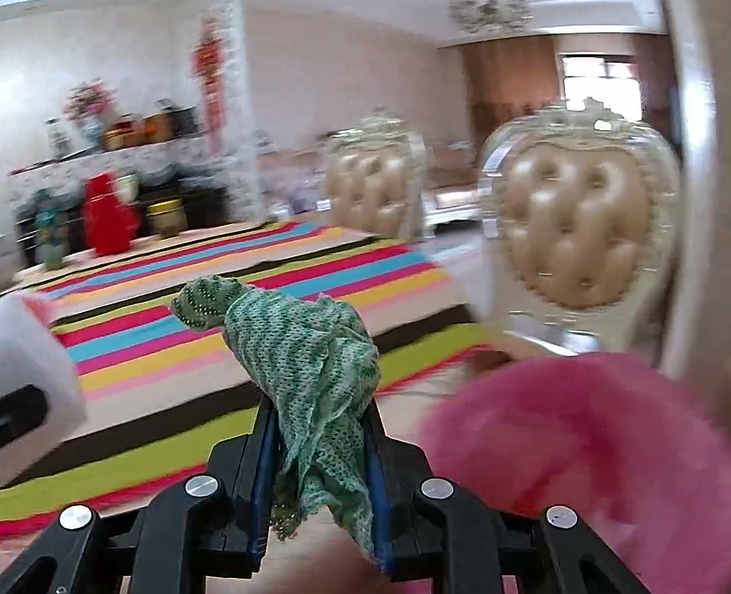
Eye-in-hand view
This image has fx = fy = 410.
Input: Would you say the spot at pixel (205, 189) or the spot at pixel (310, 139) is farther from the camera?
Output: The spot at pixel (310, 139).
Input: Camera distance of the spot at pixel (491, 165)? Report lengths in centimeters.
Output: 102 cm.
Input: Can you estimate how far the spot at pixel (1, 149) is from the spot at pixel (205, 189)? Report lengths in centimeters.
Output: 166 cm.
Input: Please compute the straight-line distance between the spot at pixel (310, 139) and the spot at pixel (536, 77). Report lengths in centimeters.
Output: 316 cm.
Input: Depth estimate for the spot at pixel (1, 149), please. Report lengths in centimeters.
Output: 191 cm.
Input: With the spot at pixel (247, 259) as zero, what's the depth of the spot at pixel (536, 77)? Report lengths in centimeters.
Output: 372 cm.
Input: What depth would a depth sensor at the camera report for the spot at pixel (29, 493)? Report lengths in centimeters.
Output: 19 cm.
